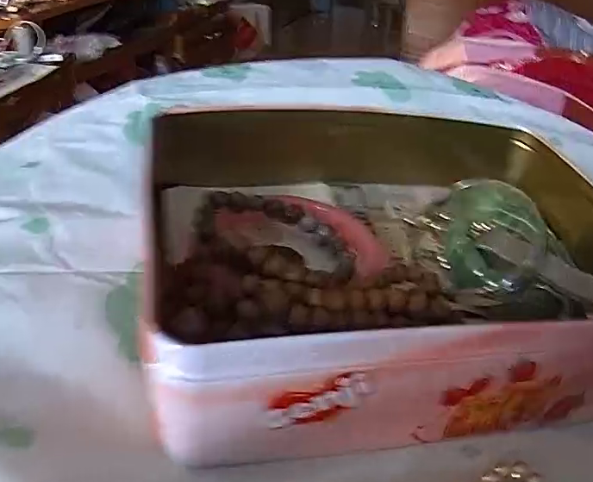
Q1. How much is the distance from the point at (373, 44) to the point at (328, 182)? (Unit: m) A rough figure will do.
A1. I'd say 3.42 m.

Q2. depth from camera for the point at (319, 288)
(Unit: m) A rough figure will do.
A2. Depth: 0.17 m.

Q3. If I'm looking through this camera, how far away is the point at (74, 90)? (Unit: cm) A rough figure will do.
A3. It's roughly 132 cm from the lens.

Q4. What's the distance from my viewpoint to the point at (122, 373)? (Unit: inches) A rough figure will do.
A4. Estimated at 6 in.

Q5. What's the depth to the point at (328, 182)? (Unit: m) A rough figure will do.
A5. The camera is 0.27 m from the point at (328, 182).

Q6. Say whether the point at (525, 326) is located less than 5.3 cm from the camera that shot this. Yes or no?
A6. No

